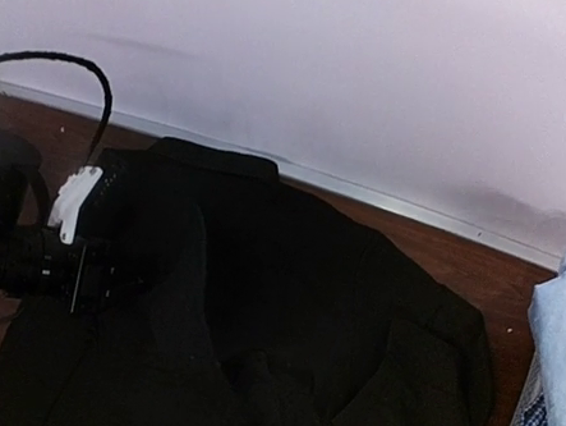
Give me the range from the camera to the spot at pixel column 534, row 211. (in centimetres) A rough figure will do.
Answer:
46 cm
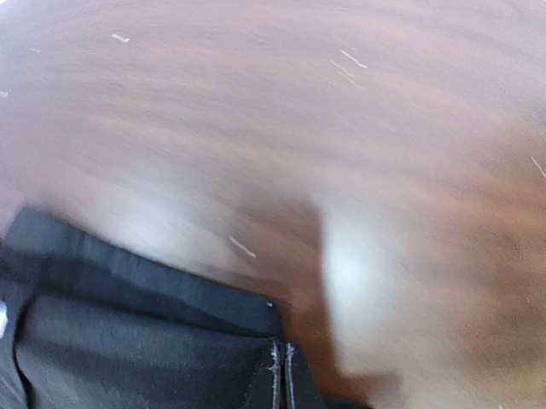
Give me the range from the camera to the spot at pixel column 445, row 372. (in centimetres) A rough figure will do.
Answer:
9 cm
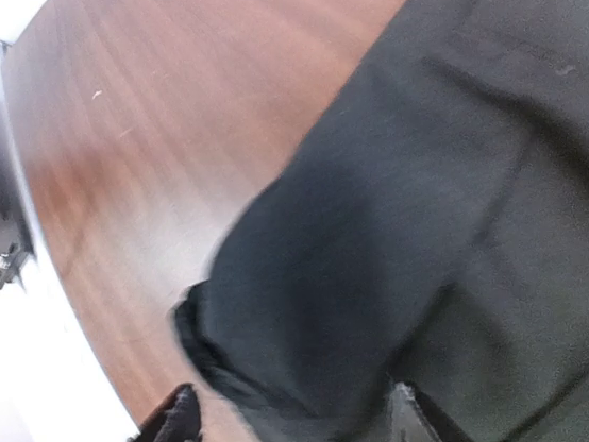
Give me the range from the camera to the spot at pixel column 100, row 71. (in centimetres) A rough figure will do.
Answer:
22 cm
